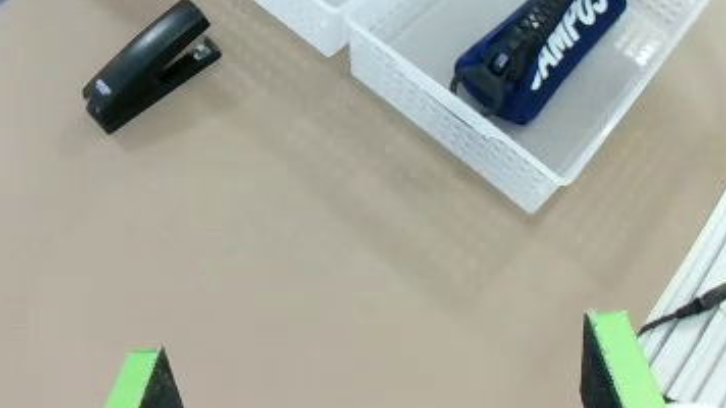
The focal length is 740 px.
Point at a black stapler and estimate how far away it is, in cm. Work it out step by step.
Pixel: (168, 52)
Opposite edges: (93, 115), (207, 23)
Apparent span = √((207 − 93)² + (115 − 23)²) = 146 px
Real span ≈ 11.5 cm
Distance from the camera = focal length × real span ÷ apparent span = 740 × 11.5 ÷ 146 = 58.3 cm
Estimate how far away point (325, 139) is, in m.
0.588
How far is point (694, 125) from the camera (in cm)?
62.1
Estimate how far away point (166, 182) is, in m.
0.560
